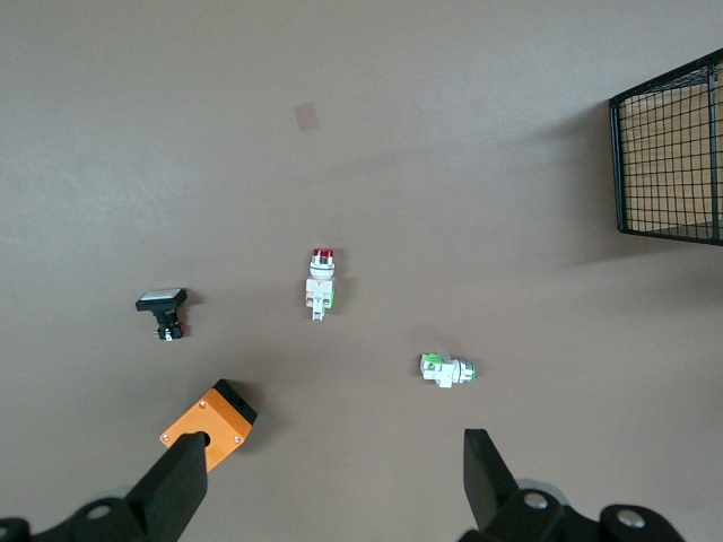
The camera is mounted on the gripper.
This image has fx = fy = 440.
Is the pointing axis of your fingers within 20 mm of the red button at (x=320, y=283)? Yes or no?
No
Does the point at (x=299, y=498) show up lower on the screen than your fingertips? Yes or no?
Yes.
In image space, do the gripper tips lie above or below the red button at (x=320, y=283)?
In the image, the gripper tips are below the red button at (x=320, y=283).
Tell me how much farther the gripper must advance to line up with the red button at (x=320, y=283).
It's 347 mm.
